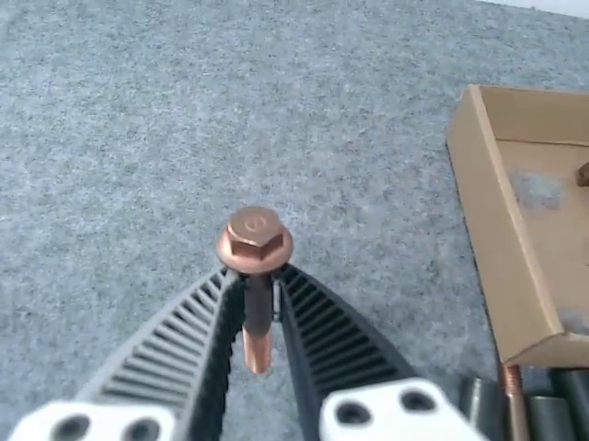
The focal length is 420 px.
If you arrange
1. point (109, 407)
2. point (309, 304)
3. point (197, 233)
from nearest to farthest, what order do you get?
point (109, 407) < point (309, 304) < point (197, 233)

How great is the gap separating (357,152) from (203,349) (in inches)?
8.08

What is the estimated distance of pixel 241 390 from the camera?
18.6cm

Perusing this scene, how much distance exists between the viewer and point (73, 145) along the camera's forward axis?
253 millimetres

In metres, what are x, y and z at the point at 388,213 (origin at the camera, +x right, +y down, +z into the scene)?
(0.059, -0.003, 0.245)

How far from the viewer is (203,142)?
0.263 m

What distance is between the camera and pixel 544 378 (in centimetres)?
19.8

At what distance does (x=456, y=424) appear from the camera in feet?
0.226

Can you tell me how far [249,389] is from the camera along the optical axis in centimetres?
18.6

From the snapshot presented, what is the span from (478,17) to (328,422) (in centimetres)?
39.1

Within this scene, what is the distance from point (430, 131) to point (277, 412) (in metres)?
0.206

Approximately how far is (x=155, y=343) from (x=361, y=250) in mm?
155

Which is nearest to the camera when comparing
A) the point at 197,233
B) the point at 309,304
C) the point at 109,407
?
the point at 109,407

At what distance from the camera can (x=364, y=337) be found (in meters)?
0.092

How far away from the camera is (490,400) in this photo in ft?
0.594

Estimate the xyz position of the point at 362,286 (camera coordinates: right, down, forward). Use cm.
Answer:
(3.9, 3.5, 21.7)

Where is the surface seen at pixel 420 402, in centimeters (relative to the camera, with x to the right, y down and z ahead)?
(2.4, 3.3, 7.5)

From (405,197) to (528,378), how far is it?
11.3cm

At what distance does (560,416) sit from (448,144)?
0.533 ft

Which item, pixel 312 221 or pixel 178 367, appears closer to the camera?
pixel 178 367

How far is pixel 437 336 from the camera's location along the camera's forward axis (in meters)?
0.208

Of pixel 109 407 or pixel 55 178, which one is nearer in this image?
pixel 109 407
